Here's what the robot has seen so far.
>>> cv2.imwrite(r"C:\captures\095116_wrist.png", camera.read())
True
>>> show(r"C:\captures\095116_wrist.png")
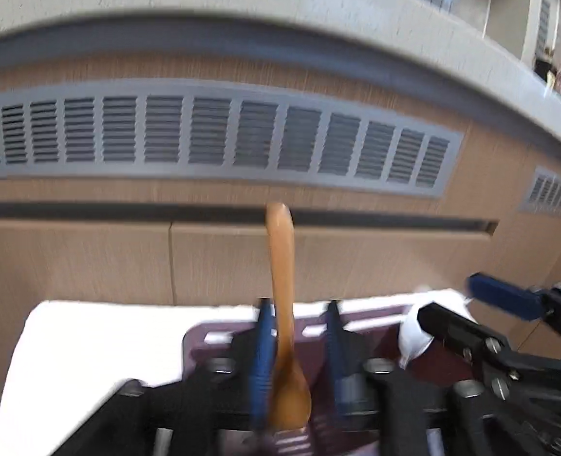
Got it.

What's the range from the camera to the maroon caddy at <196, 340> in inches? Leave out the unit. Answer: 6.2
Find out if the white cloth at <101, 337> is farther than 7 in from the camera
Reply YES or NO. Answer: YES.
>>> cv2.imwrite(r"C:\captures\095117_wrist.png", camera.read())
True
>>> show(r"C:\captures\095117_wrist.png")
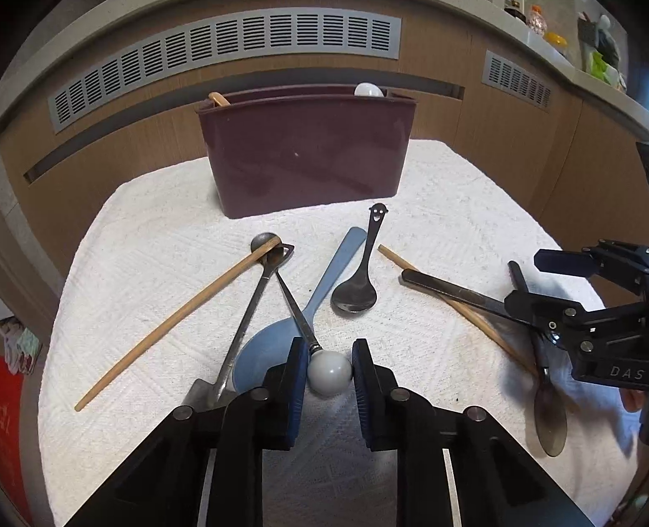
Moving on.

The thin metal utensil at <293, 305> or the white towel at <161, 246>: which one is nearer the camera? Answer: thin metal utensil
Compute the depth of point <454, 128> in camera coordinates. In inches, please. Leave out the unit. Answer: 16.3
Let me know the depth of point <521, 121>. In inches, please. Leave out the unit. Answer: 16.2
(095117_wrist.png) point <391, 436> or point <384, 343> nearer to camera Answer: point <391, 436>
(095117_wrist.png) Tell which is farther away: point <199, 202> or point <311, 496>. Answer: point <199, 202>
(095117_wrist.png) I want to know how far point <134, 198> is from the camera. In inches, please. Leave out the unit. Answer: 10.3
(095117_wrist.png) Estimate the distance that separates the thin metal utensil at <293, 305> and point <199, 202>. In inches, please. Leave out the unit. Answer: 6.8
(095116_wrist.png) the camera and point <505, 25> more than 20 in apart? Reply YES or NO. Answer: YES.
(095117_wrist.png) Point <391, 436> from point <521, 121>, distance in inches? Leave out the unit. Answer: 27.5
